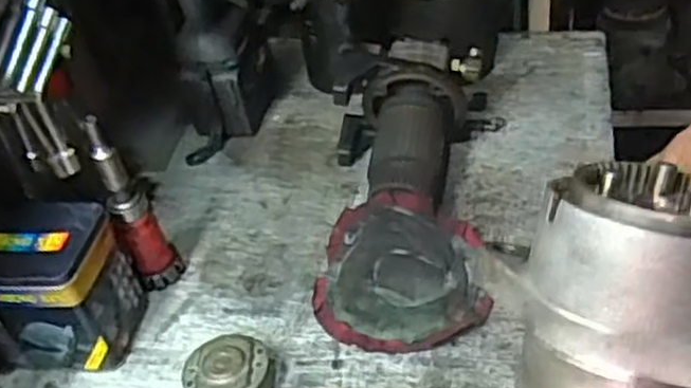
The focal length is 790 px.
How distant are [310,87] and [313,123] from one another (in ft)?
0.225

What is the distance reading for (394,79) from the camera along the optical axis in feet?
2.781

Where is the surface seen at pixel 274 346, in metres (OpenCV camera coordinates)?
(-0.063, 0.140, 0.719)

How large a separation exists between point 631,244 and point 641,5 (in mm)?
1645

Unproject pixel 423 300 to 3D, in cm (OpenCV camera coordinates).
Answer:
(7.3, 9.9, 71.6)

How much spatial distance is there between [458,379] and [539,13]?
1.144 metres

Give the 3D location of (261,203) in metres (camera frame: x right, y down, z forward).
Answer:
(-0.088, 0.012, 0.871)

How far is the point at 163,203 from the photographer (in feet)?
2.967

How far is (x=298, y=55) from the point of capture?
1068mm

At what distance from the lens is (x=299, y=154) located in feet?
3.053

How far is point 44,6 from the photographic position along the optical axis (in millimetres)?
682

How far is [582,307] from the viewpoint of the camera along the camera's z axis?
0.830 ft

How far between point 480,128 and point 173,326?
42.0 cm

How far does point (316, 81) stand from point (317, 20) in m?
0.100

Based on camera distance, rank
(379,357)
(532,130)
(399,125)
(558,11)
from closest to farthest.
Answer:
(379,357) → (399,125) → (532,130) → (558,11)

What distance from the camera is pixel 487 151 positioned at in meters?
0.895

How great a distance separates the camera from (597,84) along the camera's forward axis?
3.201 ft

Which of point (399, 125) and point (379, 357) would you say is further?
point (399, 125)

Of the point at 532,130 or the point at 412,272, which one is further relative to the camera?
the point at 532,130

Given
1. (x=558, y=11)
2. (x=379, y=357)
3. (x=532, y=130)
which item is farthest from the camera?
(x=558, y=11)

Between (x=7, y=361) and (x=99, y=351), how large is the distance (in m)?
0.096

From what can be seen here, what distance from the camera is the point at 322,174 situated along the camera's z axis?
35.26 inches
